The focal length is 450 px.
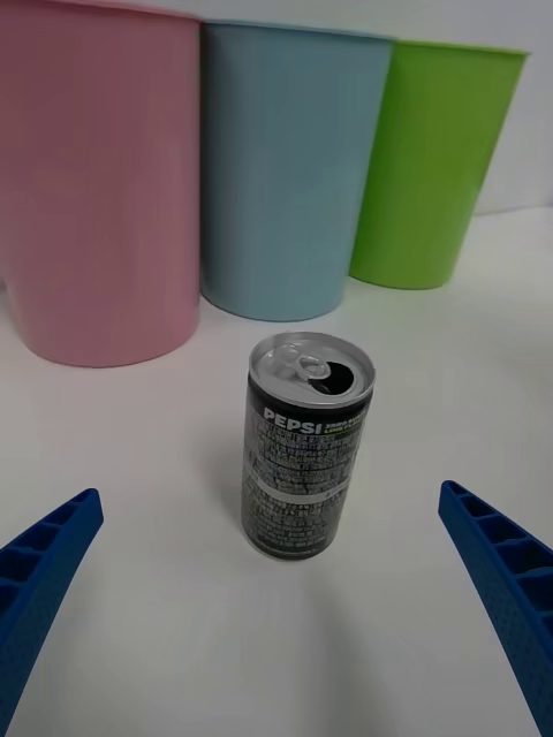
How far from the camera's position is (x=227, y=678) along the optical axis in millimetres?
181

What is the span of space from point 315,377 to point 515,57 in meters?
0.381

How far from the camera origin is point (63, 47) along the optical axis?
225 millimetres

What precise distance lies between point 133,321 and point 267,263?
0.126 meters

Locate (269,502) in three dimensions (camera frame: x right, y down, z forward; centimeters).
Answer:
(-0.3, 6.0, 20.4)

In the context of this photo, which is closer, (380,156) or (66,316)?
(66,316)

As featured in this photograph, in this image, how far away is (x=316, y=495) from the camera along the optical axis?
0.197 m

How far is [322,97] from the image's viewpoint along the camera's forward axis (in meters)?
0.313

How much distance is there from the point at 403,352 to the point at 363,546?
0.664 ft

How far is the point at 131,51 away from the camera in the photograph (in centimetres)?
23.9

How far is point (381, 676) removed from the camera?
7.28 inches

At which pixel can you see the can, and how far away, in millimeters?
(305, 461), 183 millimeters

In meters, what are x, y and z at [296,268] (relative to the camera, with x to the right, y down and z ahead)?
(0.019, -0.088, 0.392)

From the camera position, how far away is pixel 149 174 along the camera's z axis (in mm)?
283

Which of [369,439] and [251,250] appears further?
[251,250]

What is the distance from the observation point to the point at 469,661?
19.2cm

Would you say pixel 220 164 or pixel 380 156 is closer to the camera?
pixel 220 164

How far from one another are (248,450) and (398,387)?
0.182m
